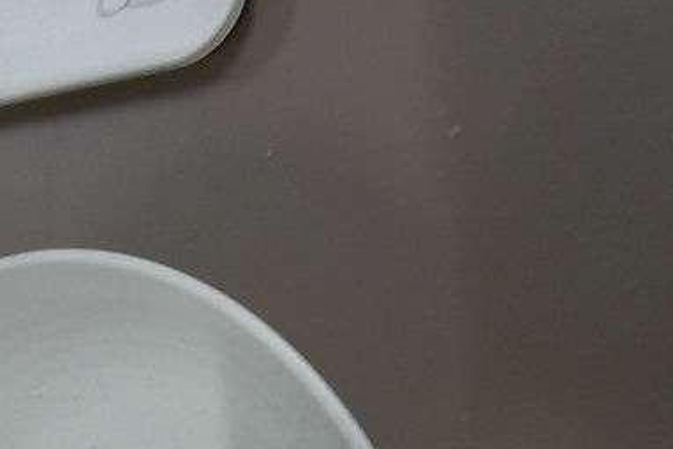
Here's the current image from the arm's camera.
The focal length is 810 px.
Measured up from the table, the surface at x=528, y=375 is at 0.000 m.
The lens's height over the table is 0.264 m.
